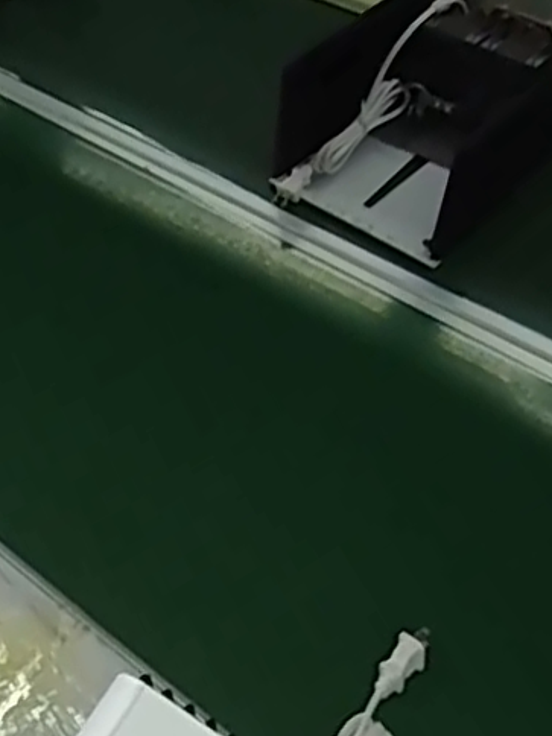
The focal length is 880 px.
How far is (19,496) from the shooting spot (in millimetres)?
1395

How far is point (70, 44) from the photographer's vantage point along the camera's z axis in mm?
1321

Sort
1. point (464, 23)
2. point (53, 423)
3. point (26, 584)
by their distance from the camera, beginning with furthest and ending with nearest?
1. point (53, 423)
2. point (464, 23)
3. point (26, 584)

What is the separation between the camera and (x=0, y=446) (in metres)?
1.382

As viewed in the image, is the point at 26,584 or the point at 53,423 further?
the point at 53,423

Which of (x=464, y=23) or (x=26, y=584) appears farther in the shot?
(x=464, y=23)

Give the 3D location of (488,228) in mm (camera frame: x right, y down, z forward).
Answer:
(260, -173, 1097)

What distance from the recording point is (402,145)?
0.972 m

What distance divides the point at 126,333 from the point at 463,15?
0.679 m

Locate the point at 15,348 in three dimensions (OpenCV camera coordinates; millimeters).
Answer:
(-398, -29, 1312)

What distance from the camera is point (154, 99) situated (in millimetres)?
1487

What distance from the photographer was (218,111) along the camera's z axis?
5.089ft

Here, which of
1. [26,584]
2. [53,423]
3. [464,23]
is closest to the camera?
[26,584]

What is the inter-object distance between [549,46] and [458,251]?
0.267 m

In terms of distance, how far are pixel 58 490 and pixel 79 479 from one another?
38 millimetres

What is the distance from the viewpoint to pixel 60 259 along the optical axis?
119.9 cm

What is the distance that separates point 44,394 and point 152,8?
636 mm

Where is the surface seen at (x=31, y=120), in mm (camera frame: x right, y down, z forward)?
(-300, -303, 1038)

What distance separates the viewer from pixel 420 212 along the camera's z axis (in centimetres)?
91.9

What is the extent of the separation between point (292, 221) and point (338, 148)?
0.292 ft

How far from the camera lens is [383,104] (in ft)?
3.116

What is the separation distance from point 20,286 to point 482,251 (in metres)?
0.639
